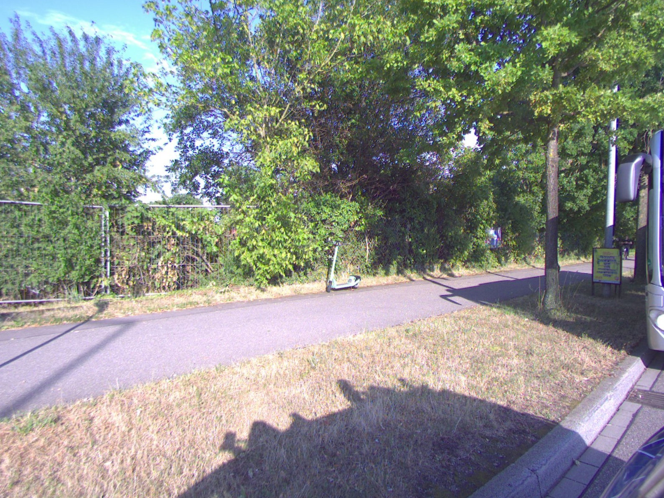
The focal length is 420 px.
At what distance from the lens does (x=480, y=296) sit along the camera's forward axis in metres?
9.86

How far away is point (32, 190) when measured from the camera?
782 centimetres

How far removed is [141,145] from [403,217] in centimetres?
804

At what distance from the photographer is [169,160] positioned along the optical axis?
38.4 feet

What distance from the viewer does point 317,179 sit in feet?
36.0

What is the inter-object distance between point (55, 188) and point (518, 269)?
16166 mm

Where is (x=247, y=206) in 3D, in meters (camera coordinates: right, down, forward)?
(-1.84, -0.88, 8.95)

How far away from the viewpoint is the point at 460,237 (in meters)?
15.3

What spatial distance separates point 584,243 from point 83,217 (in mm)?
30140

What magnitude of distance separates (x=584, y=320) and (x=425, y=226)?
24.8ft

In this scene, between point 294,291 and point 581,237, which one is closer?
point 294,291

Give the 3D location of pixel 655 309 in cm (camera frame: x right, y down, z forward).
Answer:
(388, 70, 516)

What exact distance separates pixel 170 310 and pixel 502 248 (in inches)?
621

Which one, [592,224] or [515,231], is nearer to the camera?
[515,231]

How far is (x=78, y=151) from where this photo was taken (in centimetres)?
792

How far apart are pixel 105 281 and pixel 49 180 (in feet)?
6.96

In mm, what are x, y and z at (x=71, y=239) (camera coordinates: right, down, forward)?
(-4986, -162, 7778)

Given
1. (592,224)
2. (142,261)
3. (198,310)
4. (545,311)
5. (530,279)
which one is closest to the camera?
(198,310)

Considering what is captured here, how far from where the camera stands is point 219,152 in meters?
11.0

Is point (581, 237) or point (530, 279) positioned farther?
point (581, 237)

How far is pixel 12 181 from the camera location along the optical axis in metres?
7.17

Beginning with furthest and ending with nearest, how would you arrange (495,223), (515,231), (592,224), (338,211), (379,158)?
(592,224), (515,231), (495,223), (379,158), (338,211)

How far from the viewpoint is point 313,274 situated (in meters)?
10.2
